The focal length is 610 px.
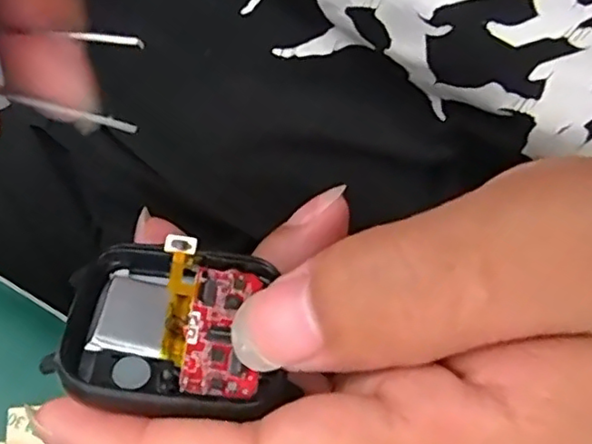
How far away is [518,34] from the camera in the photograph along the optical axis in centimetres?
18.6

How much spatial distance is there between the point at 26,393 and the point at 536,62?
7.65 inches

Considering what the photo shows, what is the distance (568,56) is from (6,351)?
0.20 meters

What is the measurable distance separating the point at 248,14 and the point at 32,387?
0.16m

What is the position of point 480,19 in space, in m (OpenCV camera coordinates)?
(0.053, -0.060, 0.186)

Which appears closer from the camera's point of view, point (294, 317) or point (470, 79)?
point (294, 317)

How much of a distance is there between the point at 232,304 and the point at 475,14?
4.61 inches

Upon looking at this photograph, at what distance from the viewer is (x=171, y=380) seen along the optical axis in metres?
0.11

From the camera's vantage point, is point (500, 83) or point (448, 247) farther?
point (500, 83)

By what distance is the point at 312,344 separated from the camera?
0.11 m

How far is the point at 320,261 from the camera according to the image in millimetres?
113

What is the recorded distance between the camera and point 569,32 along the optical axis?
0.18 metres

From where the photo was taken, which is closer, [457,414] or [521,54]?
[457,414]

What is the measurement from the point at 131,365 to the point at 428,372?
0.173ft

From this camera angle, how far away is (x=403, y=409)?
0.336ft

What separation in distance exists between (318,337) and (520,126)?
0.13 meters

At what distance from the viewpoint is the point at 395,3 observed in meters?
0.19

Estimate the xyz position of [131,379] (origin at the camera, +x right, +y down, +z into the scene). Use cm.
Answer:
(-3.0, 2.9, 11.1)

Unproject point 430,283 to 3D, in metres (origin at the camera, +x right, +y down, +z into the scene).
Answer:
(0.021, 0.010, 0.101)

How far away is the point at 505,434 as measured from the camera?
99 mm

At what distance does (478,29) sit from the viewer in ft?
0.62
